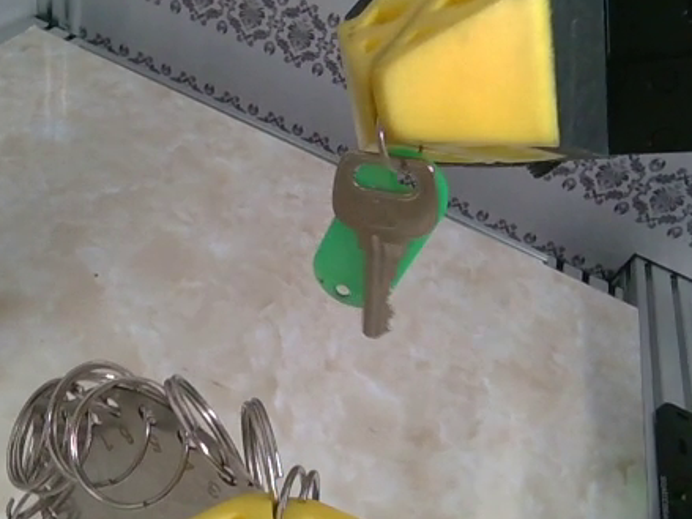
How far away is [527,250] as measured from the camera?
72.7 centimetres

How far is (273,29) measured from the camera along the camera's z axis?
69.2 centimetres

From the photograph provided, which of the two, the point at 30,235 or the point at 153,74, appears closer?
the point at 30,235

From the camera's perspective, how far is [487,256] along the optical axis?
629 millimetres

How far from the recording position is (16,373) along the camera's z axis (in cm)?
37.2

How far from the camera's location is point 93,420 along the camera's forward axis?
122 mm

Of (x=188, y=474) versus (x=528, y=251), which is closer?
(x=188, y=474)

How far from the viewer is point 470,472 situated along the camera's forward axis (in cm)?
43.6

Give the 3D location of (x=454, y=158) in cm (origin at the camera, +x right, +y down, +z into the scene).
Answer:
(2.5, -2.3, 15.0)

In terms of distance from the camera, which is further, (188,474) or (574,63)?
(574,63)

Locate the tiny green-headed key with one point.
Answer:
[375,235]

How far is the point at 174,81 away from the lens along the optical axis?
73.3cm

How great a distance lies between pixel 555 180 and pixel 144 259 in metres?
0.447

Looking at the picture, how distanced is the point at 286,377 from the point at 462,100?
339 millimetres

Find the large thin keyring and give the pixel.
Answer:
(119,440)

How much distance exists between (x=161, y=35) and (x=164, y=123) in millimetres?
180

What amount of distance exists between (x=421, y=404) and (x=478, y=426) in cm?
4.6

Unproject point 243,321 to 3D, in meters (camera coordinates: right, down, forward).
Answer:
(-0.078, 0.047, 0.467)

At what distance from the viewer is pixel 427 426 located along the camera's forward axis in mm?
453
